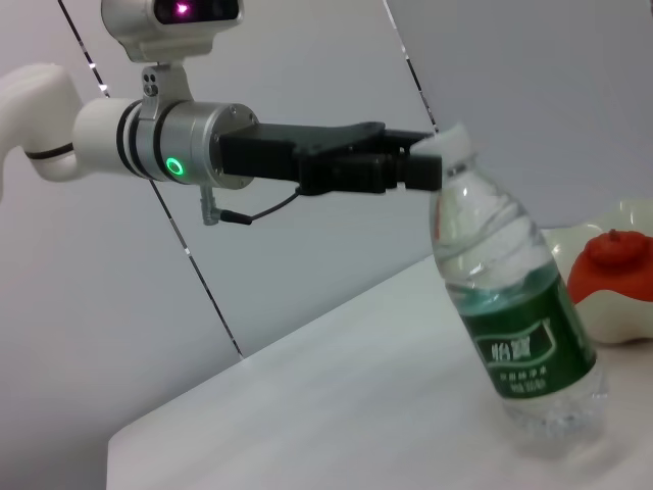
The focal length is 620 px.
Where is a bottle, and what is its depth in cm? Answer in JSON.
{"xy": [497, 267], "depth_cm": 32.9}
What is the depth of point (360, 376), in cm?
61.2
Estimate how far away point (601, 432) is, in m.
0.37
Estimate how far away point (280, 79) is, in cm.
84.4
